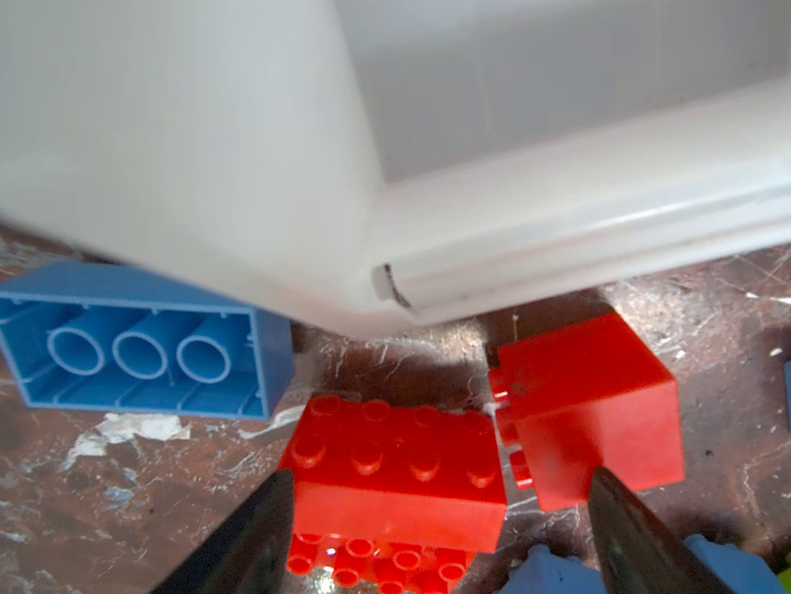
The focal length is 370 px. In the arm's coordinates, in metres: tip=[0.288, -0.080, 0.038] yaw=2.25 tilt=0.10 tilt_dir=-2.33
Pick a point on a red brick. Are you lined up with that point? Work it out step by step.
Red brick: at (395, 466)
Where the gripper would land: (437, 465)
Gap right in the picture ≈ -0.011 m
Gap up in the picture ≈ -0.001 m
Picture right, in the arm's axes = (cos(yaw), sin(yaw)) = (cos(2.25), sin(2.25)) = (-0.628, 0.778)
Picture up, in the arm's axes = (-sin(yaw), cos(yaw)) = (-0.778, -0.628)
Move = gap right × picture right + gap up × picture up = -0.011 × (-0.628, 0.778) + (-0.001) × (-0.778, -0.628) = (0.008, -0.008) m
Target = tip + move = (0.288, -0.080) + (0.008, -0.008) = (0.296, -0.088) m
Distance to move = √(0.008² + (-0.008)²) = 0.011 m
Lined up (within 0.02 m)? 0.011 < 0.02, so yes
